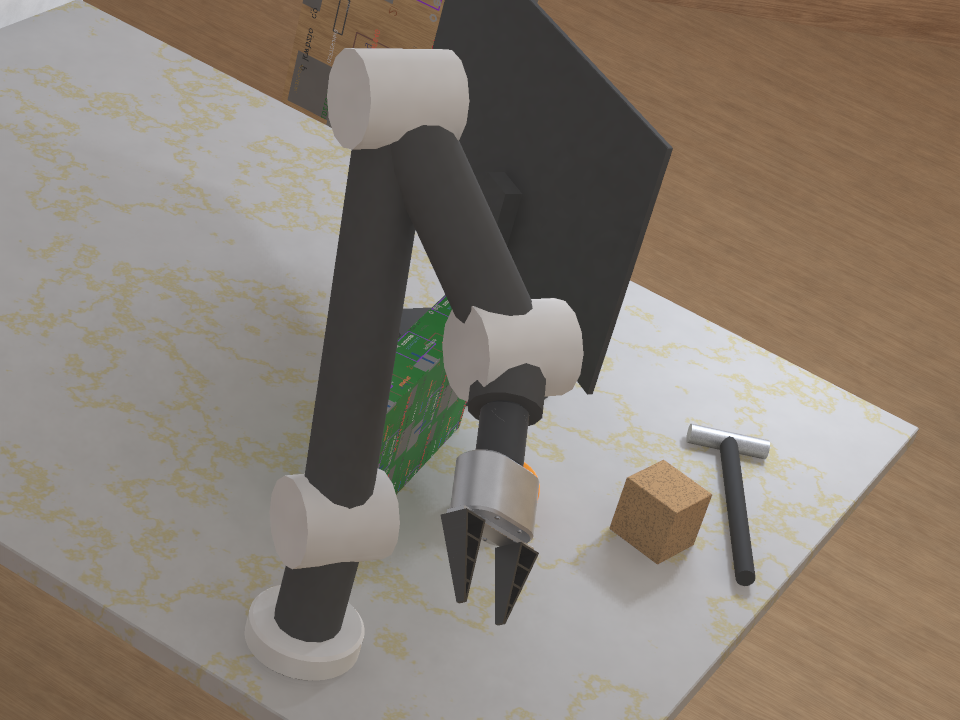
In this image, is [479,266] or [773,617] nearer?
[479,266]

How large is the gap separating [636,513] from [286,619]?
536 millimetres

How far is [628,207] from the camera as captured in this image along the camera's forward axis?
2689 mm

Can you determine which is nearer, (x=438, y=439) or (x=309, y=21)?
(x=438, y=439)

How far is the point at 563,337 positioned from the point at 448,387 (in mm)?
565

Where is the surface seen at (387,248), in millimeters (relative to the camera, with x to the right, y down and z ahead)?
(-93, -112, 2247)

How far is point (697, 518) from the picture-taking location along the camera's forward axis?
2.802 meters

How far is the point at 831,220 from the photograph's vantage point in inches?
210.69

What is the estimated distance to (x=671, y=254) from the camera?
5.019 meters

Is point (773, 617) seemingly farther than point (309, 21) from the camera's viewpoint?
No

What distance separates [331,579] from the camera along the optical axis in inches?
94.88

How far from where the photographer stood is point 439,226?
7.250 ft

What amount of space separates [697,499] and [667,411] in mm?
326

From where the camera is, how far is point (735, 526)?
285.9 cm

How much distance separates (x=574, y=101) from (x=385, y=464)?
0.515 m

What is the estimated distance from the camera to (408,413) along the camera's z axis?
266.5cm

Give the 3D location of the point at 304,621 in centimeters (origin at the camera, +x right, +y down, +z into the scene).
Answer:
(-19.1, 28.5, 244.1)
